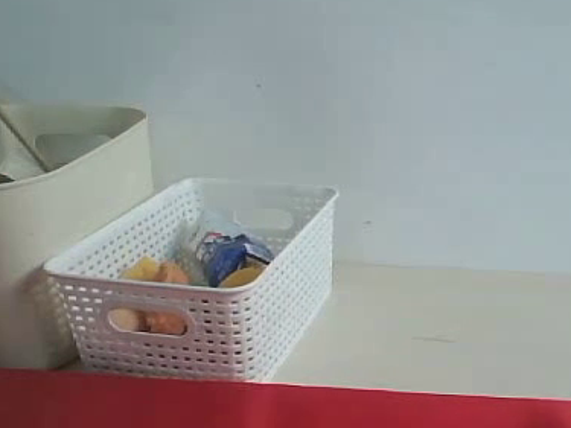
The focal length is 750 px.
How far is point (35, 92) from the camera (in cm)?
68.5
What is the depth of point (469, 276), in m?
0.69
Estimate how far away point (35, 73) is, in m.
0.68
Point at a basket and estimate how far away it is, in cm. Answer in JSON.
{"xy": [244, 328], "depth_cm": 48.1}
